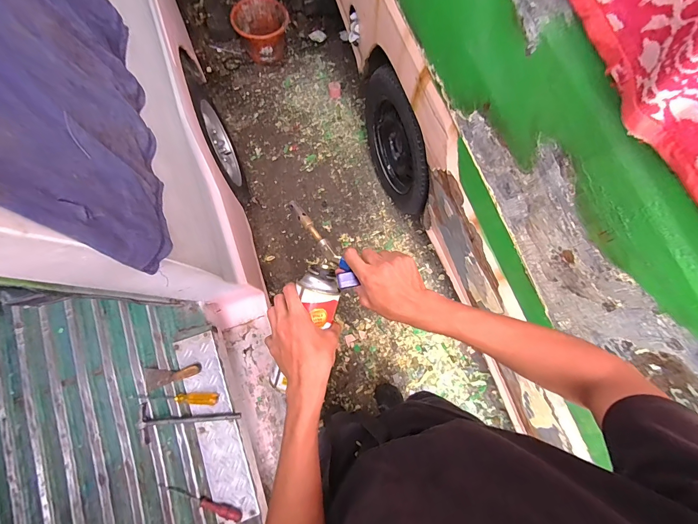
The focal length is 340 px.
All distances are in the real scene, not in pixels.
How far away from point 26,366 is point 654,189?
137.9 cm

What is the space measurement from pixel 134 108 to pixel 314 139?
1168 millimetres

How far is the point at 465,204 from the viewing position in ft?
2.980

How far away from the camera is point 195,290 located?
0.745m

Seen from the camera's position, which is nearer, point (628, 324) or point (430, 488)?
point (430, 488)

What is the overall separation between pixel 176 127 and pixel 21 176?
1.685 ft

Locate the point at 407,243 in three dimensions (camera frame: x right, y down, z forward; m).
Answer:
(0.263, -0.085, 1.508)

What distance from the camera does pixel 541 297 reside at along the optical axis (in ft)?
2.430

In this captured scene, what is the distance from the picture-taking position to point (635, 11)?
0.407 metres

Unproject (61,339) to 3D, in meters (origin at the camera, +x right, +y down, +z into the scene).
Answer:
(-0.767, 0.207, 0.895)

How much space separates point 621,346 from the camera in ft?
1.890

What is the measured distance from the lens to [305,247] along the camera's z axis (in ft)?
4.963

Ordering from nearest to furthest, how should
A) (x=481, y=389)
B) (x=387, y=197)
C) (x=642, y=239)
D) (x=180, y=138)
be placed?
(x=642, y=239)
(x=180, y=138)
(x=481, y=389)
(x=387, y=197)

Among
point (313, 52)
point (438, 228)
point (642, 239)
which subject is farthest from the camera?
point (313, 52)

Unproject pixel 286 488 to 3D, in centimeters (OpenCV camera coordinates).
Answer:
(-6.9, 25.1, 37.1)

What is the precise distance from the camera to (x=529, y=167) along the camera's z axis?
0.638 m

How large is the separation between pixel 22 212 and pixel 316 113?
1.550m

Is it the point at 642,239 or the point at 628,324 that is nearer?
the point at 642,239

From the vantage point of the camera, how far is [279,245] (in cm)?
151.3

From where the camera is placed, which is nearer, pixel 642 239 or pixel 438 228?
pixel 642 239

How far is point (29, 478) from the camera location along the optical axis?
827 millimetres

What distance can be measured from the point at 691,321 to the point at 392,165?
45.61 inches

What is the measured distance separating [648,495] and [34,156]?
0.619 metres
